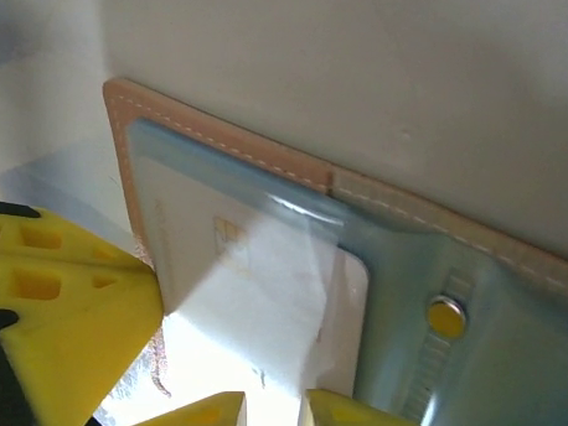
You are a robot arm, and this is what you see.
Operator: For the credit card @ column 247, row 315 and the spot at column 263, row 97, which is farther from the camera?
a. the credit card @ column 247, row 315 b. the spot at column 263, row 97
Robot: a
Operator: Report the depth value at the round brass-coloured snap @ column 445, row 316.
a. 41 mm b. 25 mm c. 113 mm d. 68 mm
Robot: d
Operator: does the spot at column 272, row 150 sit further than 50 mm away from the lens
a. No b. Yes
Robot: b
